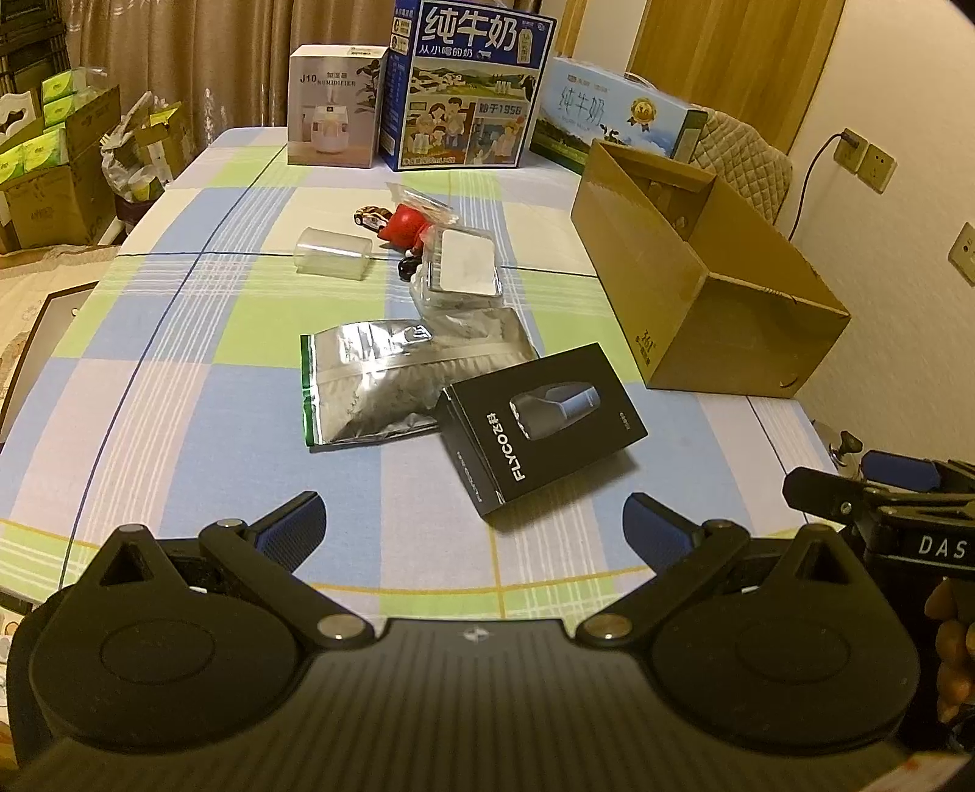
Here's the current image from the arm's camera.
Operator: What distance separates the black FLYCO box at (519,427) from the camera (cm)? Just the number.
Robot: 27.5
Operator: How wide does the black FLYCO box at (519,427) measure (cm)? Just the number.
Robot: 7.7
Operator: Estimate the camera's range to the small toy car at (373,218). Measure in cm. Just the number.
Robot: 49.8
